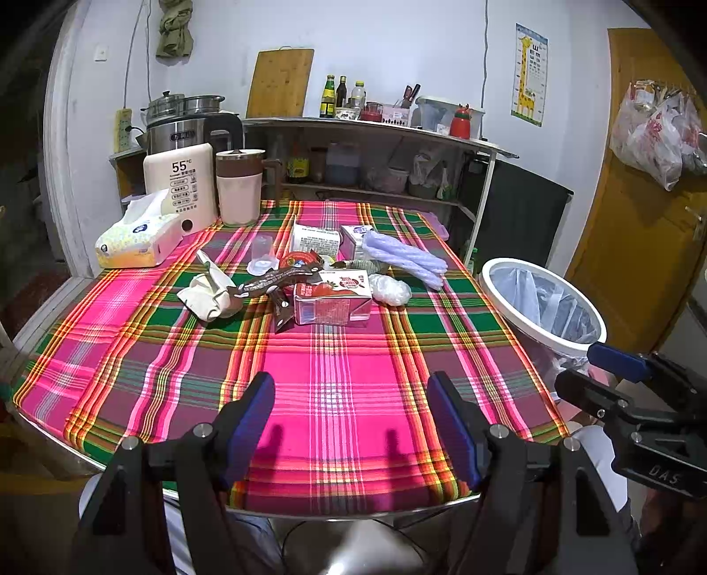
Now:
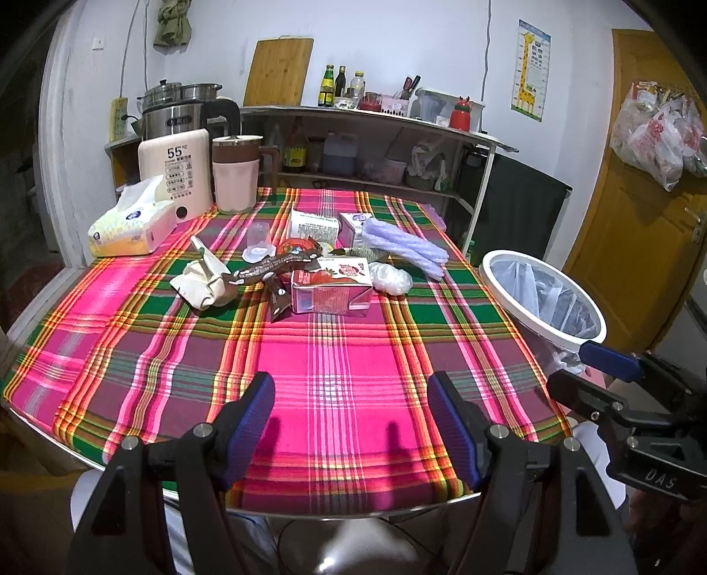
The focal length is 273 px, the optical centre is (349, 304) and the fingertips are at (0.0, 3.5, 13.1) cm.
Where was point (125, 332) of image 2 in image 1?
[134, 342]
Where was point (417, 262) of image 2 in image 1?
[416, 273]
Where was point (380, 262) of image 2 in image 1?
[380, 274]
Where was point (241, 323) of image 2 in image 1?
[246, 334]
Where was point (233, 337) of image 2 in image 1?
[239, 347]
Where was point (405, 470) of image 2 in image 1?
[403, 473]
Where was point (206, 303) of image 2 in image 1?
[212, 315]
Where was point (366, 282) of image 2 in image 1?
[365, 294]
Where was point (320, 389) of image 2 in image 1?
[322, 397]
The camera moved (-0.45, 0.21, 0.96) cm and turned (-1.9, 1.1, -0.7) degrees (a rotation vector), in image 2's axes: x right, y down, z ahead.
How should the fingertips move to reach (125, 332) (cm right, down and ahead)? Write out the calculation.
Match in image 1: (134, 342)
Lens distortion: too large to triangulate
Depth by eye ≈ 19.4 cm
Right of the camera ≈ -21.5 cm
Down from the camera ≈ 2.7 cm
Offset = (right, down, depth) - fingertips = (-21.5, 2.7, 19.4) - (0.0, 3.5, 13.1) = (-21.5, -0.8, 6.3) cm
Would the fingertips close on that exact spot? no
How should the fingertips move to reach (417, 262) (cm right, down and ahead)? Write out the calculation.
Match in image 1: (416, 273)
Lens distortion: small
With the camera's turn undone = (416, 273) rotated by (1.9, -1.1, 0.7) degrees = (411, 265)
Parallax in x = 411 - 417 = -6 px, too small to triangulate
Depth by eye ≈ 30.8 cm
Right of the camera ≈ 7.9 cm
Down from the camera ≈ -4.8 cm
Offset = (right, down, depth) - fingertips = (7.9, -4.8, 30.8) - (0.0, 3.5, 13.1) = (7.9, -8.3, 17.7) cm
Would the fingertips close on that exact spot? no
